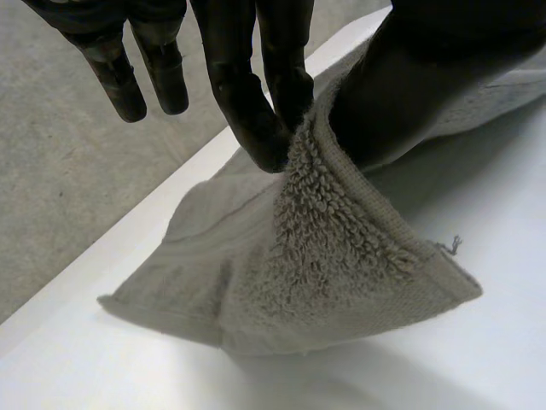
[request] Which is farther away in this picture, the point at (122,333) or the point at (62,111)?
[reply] The point at (62,111).
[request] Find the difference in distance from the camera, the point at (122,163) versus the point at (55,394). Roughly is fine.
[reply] Approximately 32 cm.
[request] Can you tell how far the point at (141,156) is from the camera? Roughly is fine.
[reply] Approximately 65 cm.
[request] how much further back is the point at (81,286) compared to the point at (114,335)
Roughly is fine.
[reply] Approximately 14 cm.
